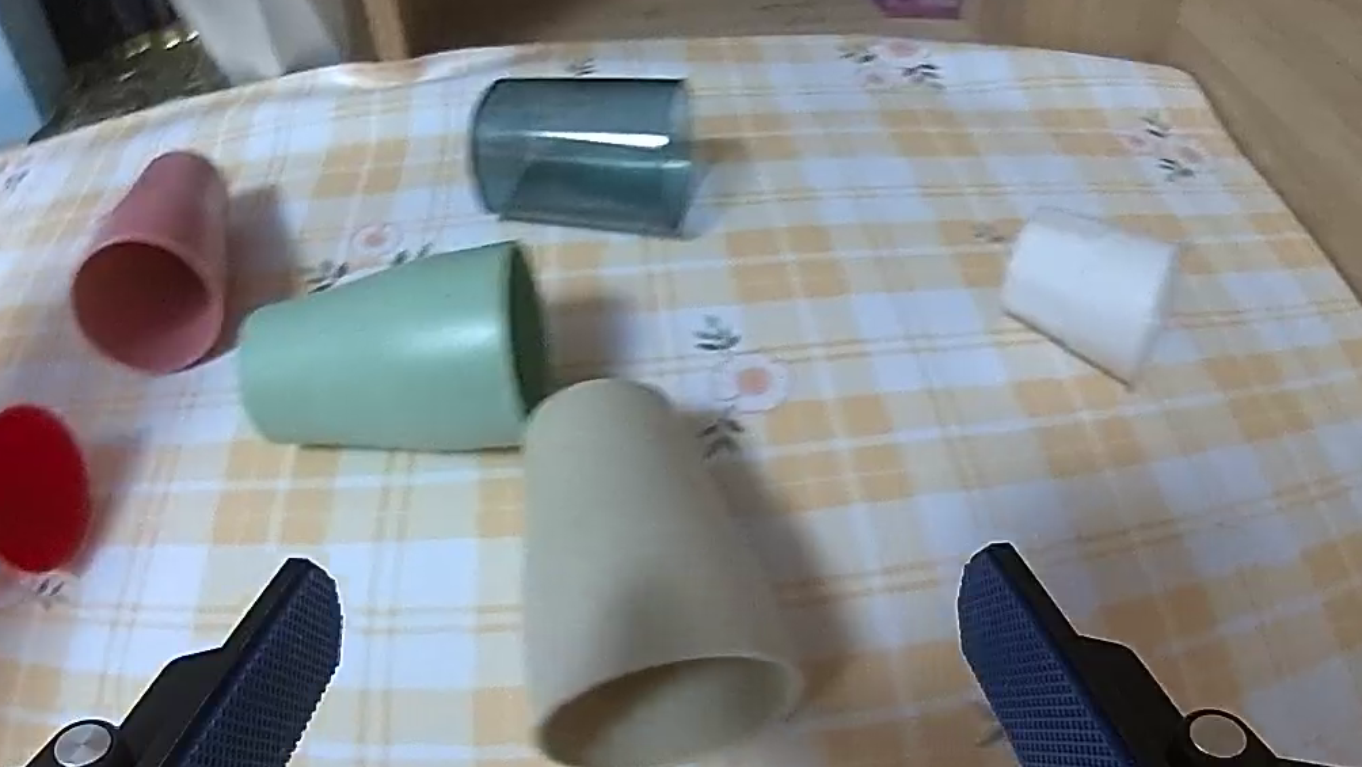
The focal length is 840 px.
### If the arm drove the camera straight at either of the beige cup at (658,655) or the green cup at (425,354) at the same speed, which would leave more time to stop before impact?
the green cup

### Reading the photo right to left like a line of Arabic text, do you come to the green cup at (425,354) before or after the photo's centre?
after

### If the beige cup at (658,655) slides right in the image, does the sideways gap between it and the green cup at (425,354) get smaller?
no

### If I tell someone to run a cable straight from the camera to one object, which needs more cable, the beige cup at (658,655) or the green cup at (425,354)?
the green cup

